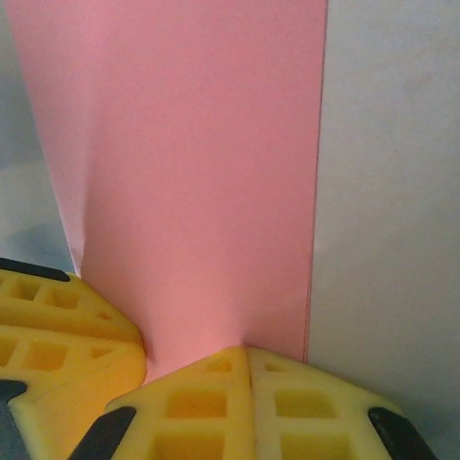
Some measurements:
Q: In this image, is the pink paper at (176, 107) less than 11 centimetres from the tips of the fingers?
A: yes
